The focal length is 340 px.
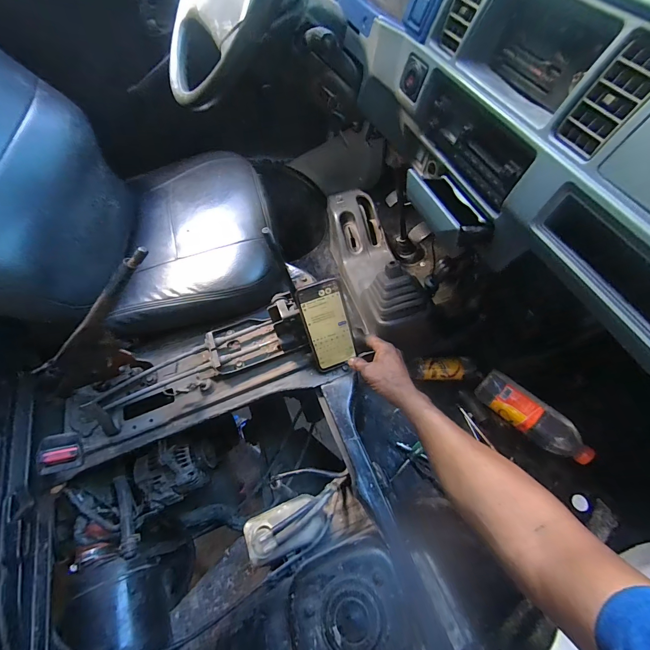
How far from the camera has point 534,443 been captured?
2.395ft

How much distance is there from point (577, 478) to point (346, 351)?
0.559m

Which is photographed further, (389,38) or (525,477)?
(389,38)

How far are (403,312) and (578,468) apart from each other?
47.8cm

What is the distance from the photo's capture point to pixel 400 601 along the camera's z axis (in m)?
0.460

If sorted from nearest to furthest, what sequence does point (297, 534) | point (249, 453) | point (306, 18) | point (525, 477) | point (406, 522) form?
1. point (525, 477)
2. point (306, 18)
3. point (297, 534)
4. point (406, 522)
5. point (249, 453)

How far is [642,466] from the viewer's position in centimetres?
59.2

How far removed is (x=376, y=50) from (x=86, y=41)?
23.01 inches

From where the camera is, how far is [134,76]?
2.329 feet

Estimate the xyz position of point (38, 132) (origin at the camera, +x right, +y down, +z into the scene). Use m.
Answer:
(-0.490, -0.329, 0.578)

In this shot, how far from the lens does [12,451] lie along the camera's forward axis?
56.2 cm

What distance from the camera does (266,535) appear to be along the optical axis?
0.555 m

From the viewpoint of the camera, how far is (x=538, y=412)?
2.329 ft

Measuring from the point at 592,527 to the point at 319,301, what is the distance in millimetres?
694

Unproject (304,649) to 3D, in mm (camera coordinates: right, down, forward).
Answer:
(-26, 427, 444)

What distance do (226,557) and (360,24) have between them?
0.973 metres

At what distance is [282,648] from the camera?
463 millimetres

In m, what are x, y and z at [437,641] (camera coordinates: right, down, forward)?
(0.143, 0.402, 0.429)

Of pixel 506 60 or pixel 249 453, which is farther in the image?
pixel 249 453

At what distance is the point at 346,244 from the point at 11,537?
0.872 metres

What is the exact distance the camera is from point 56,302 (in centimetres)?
56.3

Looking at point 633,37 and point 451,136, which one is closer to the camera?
point 633,37

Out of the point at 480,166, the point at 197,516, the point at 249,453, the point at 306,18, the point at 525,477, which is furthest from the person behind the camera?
the point at 249,453
